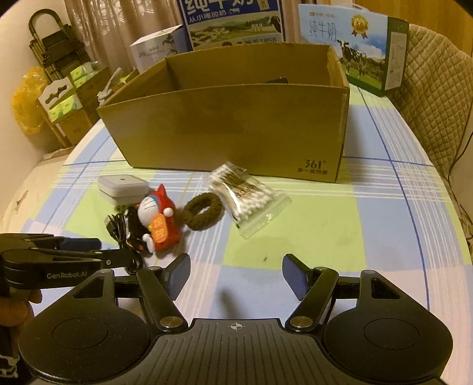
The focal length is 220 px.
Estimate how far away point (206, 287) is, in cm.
20.5
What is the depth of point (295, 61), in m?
0.319
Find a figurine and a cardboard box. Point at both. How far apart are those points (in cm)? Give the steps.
Figurine: at (156, 210), depth ~ 22.9 cm
Cardboard box: at (209, 115), depth ~ 22.8 cm
Gap across the image ~ 11.8 cm
Depth gap = 22.9 - 22.8 = 0.1 cm
Distance = sqrt(gap across the image**2 + depth gap**2) = sqrt(11.8**2 + 0.1**2) = 11.8 cm
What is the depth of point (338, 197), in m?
0.246
